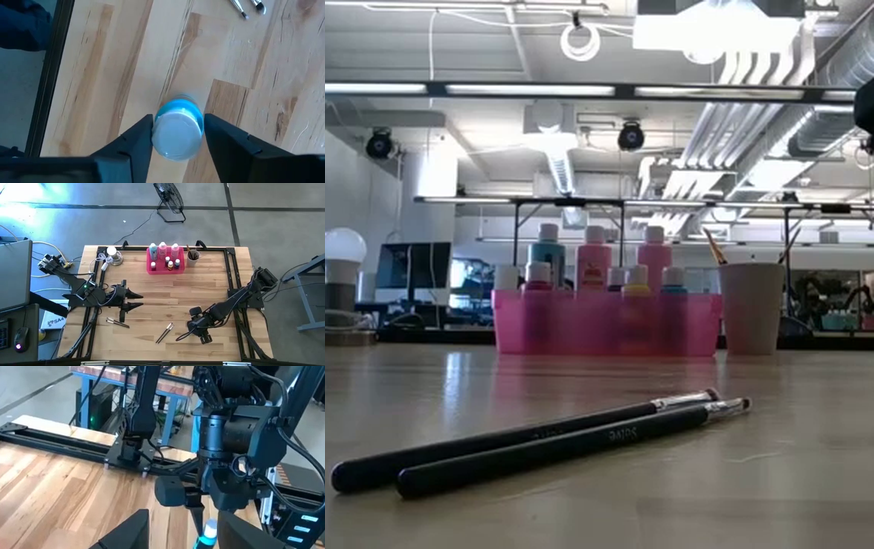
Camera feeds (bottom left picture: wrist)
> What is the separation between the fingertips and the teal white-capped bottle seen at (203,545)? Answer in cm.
37
